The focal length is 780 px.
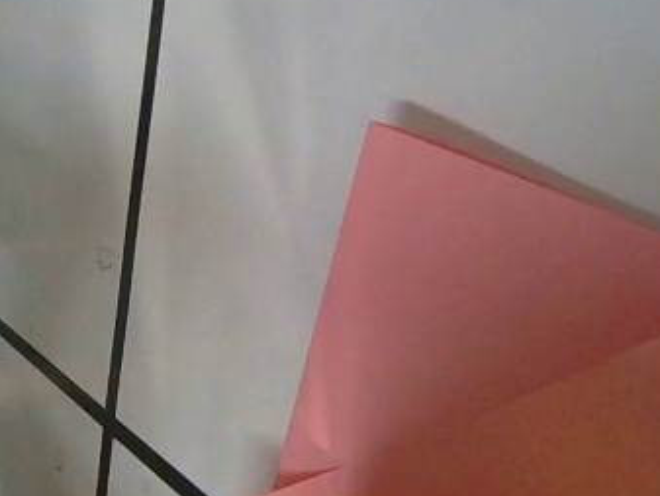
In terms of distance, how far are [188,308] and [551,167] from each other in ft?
0.222

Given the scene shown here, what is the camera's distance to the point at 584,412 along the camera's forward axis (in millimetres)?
76

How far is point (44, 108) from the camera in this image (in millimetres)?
162

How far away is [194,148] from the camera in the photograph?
0.124m

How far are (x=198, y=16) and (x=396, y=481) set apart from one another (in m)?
0.076

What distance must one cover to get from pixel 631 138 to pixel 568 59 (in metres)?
0.011

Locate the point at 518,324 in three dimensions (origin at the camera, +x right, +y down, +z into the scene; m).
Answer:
(0.019, 0.008, 0.081)

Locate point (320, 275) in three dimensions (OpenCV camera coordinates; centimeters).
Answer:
(-0.1, 0.4, 10.4)

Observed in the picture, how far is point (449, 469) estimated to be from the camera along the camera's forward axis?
8.6cm

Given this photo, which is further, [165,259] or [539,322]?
[165,259]

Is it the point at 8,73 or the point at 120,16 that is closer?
the point at 120,16

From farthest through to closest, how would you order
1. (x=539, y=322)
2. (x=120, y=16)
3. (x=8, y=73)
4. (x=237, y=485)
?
(x=8, y=73)
(x=120, y=16)
(x=237, y=485)
(x=539, y=322)

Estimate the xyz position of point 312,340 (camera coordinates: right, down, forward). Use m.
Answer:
(-0.002, 0.012, 0.102)

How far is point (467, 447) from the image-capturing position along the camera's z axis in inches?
3.34

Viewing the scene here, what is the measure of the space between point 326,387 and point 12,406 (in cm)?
11.0

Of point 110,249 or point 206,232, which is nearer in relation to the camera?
point 206,232

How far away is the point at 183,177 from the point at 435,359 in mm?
58

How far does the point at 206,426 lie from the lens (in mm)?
124

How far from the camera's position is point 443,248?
0.087 metres

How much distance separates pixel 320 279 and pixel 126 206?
0.168ft

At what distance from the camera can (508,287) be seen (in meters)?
0.081

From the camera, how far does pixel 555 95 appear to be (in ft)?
0.260

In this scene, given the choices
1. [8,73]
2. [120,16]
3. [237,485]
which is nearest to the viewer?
[237,485]
